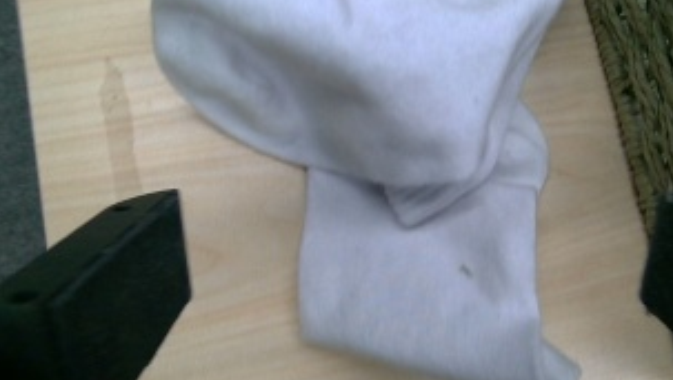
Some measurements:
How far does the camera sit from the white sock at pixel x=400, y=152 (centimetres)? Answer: 16 centimetres.
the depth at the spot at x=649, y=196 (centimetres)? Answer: 17 centimetres.
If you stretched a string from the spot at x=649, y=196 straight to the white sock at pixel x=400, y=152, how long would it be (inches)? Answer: 4 inches.
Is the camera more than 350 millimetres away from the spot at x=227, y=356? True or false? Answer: False.
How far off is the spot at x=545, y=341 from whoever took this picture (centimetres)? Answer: 17 centimetres.
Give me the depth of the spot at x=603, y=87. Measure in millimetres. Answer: 183 millimetres.
